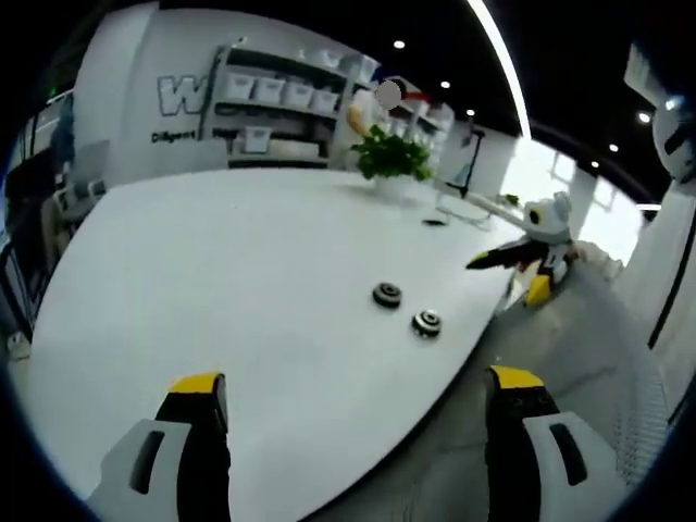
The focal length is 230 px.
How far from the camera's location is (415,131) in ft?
11.032

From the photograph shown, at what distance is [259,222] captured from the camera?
18.84 inches

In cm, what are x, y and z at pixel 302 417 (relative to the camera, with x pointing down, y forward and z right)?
(12.9, 16.6, -4.4)

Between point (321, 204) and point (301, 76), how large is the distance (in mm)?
2546

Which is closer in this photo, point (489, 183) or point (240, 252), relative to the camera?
point (240, 252)

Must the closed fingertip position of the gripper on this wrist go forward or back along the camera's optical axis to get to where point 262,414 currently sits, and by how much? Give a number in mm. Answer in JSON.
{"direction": "forward", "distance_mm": 41}

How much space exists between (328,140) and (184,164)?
2.408 m

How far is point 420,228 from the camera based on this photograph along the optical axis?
2.291 ft

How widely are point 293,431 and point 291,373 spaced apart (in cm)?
6.1

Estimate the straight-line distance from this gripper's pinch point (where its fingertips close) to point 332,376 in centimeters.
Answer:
11.0

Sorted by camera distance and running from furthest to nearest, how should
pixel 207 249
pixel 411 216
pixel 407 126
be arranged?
pixel 407 126, pixel 411 216, pixel 207 249

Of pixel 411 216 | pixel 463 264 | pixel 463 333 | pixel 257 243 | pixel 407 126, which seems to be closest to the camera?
pixel 463 333

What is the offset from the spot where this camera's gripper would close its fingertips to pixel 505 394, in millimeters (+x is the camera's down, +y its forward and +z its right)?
(-2, -40, 64)

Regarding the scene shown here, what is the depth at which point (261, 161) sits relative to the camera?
92.33 inches

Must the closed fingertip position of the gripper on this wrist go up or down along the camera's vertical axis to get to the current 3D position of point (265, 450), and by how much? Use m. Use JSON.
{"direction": "down", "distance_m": 0.086}

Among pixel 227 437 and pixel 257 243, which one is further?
pixel 257 243

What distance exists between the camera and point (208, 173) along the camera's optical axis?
838mm

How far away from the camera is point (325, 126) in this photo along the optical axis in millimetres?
2694

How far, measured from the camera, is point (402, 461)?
0.486 feet

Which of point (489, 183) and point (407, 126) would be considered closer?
point (407, 126)

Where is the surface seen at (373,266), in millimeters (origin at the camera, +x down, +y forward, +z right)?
(0, 421, 37)

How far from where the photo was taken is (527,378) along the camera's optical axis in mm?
80

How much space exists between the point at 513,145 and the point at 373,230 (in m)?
5.407

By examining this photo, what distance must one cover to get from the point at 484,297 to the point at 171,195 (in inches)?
35.23

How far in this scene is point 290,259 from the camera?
1.248 feet

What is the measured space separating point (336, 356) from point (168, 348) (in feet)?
0.612

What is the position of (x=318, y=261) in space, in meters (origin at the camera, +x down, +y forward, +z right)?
(-0.009, 0.392, -0.060)
